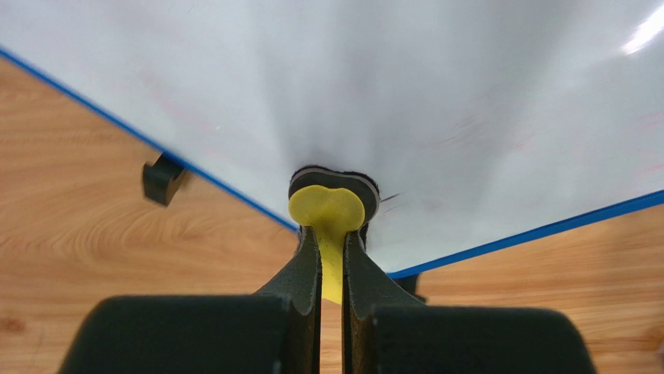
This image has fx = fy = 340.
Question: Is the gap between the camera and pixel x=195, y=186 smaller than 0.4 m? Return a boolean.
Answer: True

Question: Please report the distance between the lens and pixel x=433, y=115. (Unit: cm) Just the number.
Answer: 11.4

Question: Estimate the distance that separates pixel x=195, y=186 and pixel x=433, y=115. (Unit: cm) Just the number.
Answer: 14.2

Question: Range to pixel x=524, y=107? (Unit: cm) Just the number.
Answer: 10.6

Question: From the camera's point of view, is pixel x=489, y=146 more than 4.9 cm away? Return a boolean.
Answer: True

